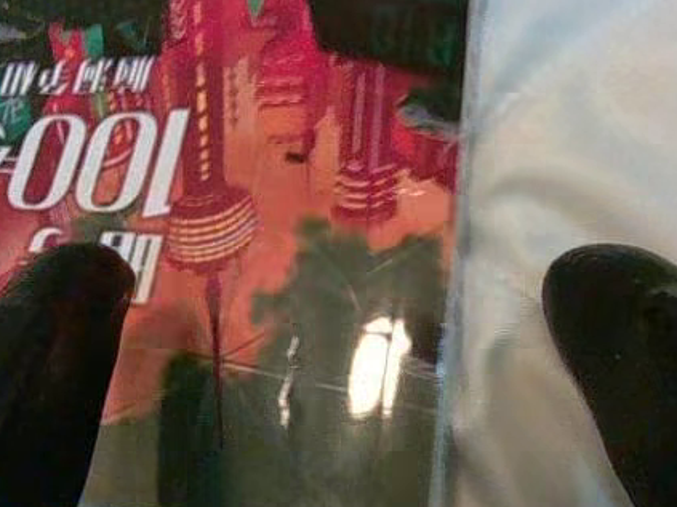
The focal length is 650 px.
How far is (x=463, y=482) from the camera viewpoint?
0.103 metres

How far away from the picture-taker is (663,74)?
11.6 centimetres

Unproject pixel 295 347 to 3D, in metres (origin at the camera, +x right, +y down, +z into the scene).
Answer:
(-0.007, 0.015, 0.108)

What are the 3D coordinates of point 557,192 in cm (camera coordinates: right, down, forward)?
(3.7, -1.1, 11.5)

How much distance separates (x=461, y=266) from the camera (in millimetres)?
113

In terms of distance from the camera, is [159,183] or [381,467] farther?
[159,183]

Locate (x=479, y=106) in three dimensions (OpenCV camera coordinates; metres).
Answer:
(0.026, -0.027, 0.122)

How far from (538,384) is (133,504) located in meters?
0.067

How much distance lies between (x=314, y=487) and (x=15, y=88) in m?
0.112

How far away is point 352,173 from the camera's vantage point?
11.6 centimetres

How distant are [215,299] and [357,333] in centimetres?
2.6

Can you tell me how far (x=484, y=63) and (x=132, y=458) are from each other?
95 millimetres

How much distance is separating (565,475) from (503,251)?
0.118 ft

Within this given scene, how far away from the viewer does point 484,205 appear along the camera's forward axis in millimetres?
117

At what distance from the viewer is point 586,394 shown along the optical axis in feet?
0.328

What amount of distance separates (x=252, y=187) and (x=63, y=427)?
0.058 meters

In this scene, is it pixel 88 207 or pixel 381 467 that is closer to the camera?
pixel 381 467

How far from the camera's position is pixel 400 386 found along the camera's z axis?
4.02 inches

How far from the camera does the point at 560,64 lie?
12.3 centimetres

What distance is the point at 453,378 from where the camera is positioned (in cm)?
10.6

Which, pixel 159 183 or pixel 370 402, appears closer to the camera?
pixel 370 402
